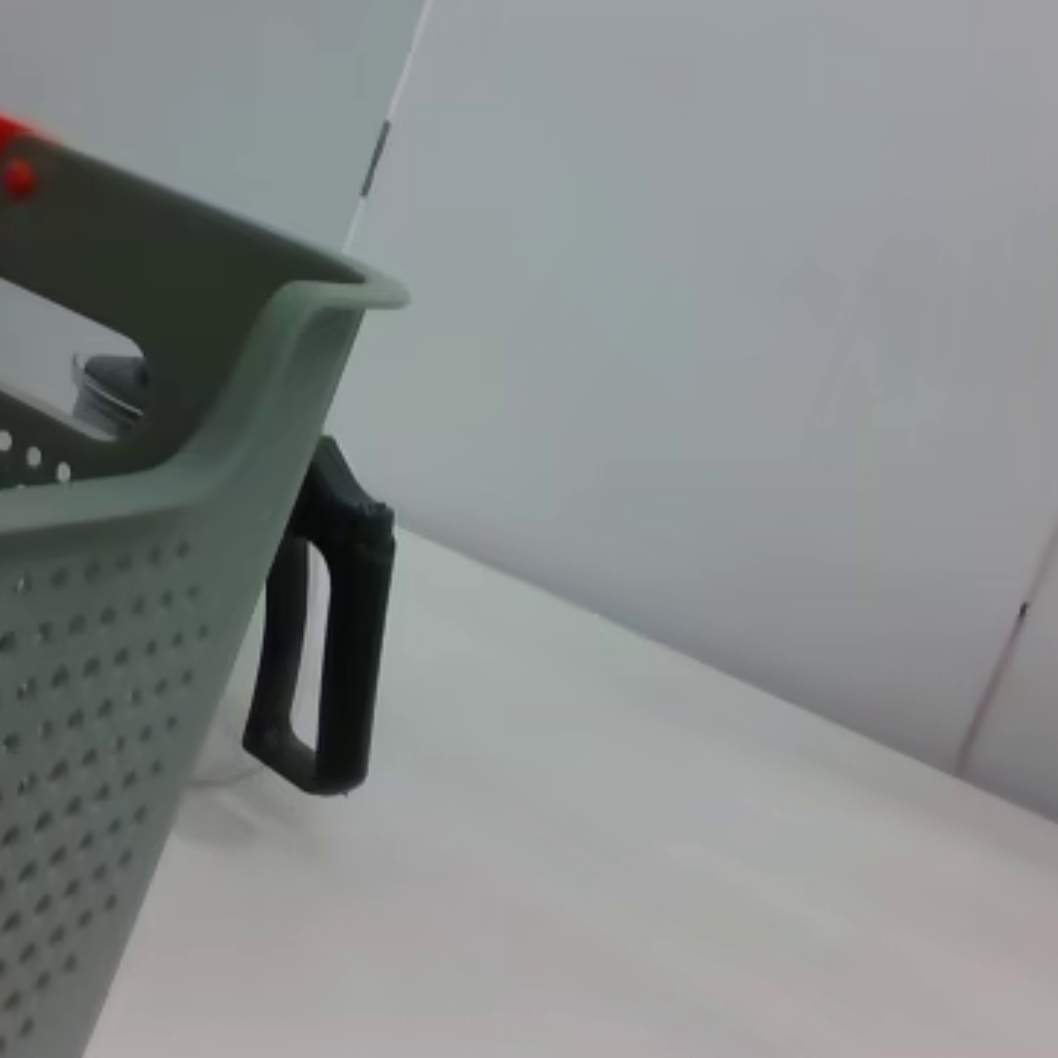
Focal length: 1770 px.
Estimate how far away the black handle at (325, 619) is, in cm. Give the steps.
Physical size ≈ 10.0 cm
Edge pixels: (300, 786), (349, 468)
Size in pixels = √((349 − 300)² + (786 − 468)²) = 322 px
Distance = focal length × physical size ÷ size in pixels = 1770 × 10.0 ÷ 322 = 55.0 cm
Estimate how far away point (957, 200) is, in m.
0.87
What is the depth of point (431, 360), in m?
0.98
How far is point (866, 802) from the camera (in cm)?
78.0
